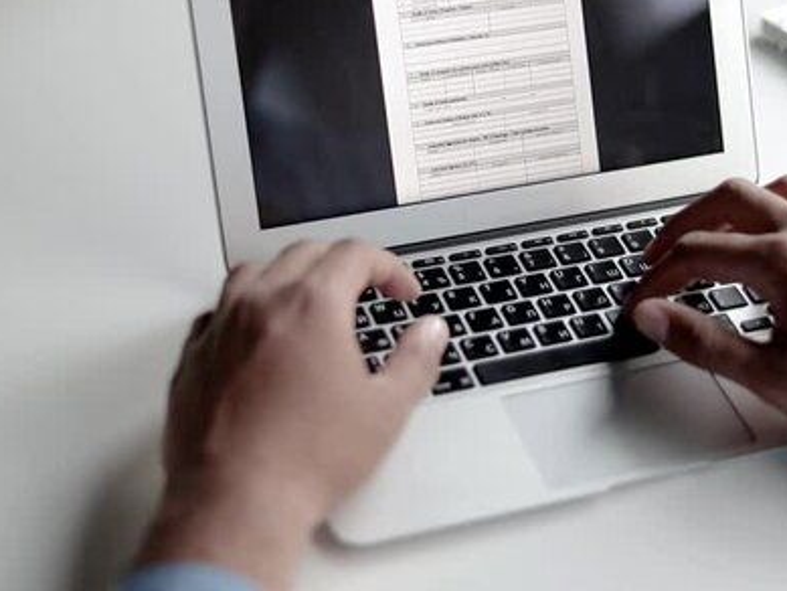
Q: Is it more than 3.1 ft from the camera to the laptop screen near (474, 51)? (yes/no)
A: yes
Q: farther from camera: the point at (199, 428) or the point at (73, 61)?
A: the point at (73, 61)
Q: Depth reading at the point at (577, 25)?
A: 4.3 ft
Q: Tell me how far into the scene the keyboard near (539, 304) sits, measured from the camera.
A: 4.1 ft
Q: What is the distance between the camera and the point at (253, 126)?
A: 4.1 ft
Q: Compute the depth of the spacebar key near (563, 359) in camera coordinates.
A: 4.0 ft
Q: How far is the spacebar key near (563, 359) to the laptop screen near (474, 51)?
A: 0.6 ft
